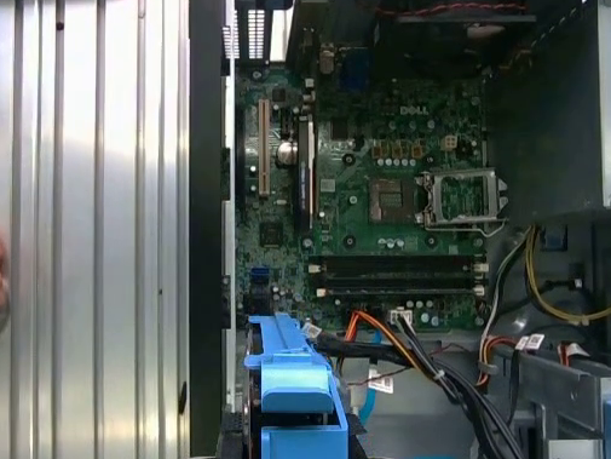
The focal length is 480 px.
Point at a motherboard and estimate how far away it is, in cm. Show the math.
Position in the image: (344, 167)
Opposite edges: (360, 307), (365, 89)
Size in the image = √((365 − 360)² + (307 − 89)²) = 218 px
True size ≈ 20.0 cm
Depth = focal length × true size / size in the image = 480 × 20.0 / 218 = 44.0 cm
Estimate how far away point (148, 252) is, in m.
0.457
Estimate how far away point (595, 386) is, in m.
0.296
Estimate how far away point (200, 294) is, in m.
0.280
